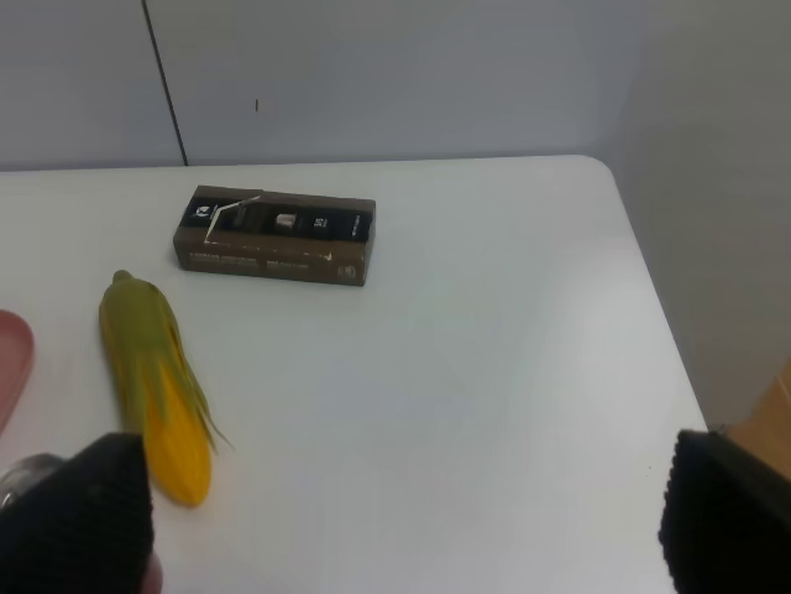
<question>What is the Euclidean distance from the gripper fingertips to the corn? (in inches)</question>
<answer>About 15.2 inches.</answer>
